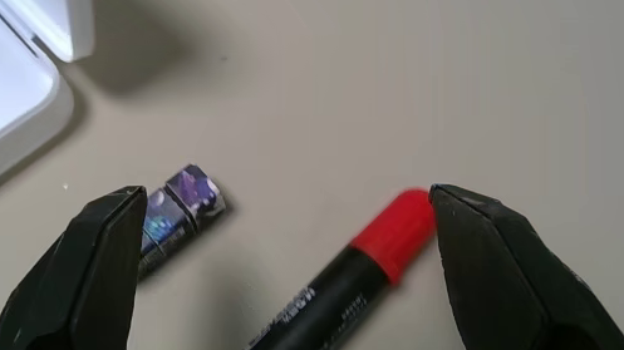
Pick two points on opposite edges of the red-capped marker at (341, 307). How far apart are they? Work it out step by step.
True span ≈ 1.8 cm
Endpoints: (314, 280), (357, 323)
Span in the image = √((357 − 314)² + (323 − 280)²) = 61 px
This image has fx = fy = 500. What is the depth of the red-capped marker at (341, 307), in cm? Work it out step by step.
Distance = focal length × true span / span in the image = 500 × 1.8 / 61 = 14.8 cm
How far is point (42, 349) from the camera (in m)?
0.075
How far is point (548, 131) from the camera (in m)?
0.176
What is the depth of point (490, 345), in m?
0.090
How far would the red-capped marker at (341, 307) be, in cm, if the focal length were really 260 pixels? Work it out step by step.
Distance = focal length × true span / span in the image = 260 × 1.8 / 61 = 7.7 cm
